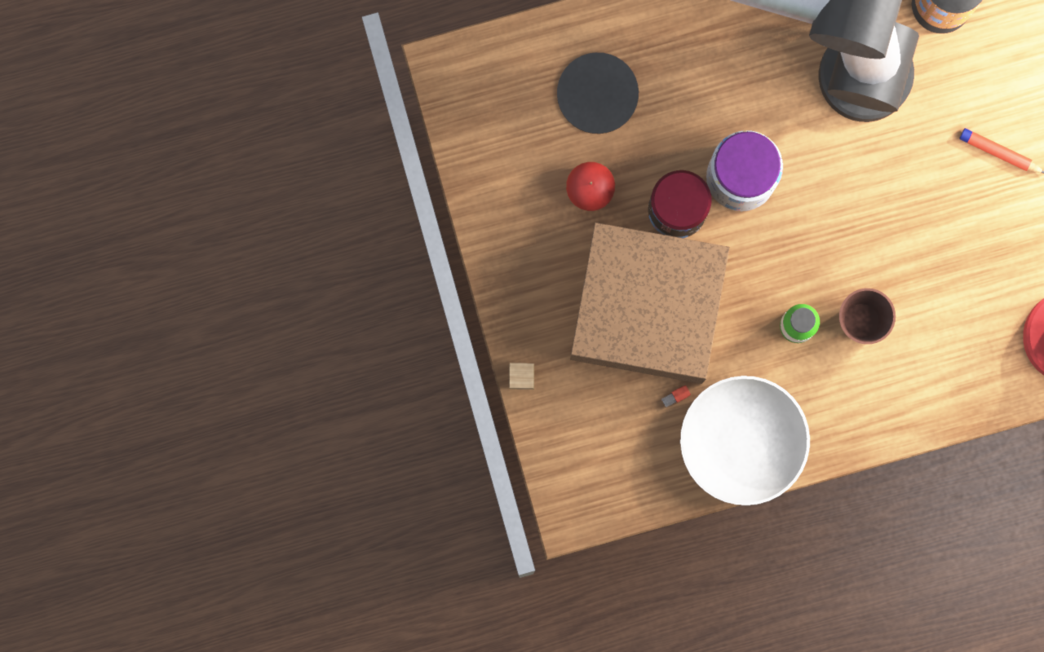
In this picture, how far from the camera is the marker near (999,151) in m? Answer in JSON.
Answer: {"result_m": 4.23}
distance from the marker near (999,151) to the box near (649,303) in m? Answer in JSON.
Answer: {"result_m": 0.49}
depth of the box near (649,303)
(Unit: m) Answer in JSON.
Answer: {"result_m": 4.13}
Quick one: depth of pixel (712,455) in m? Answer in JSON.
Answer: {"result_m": 4.21}
